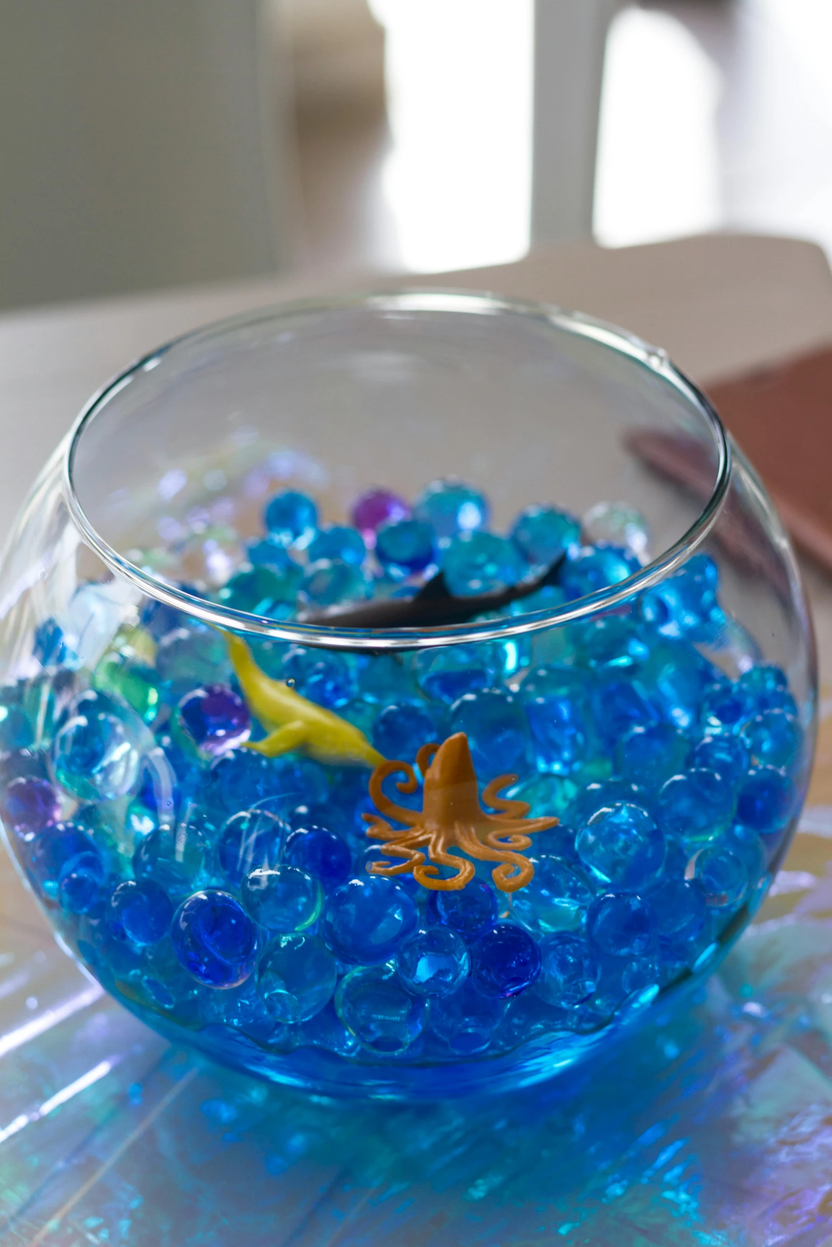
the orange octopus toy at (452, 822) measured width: 35 mm
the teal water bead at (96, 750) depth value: 419 mm
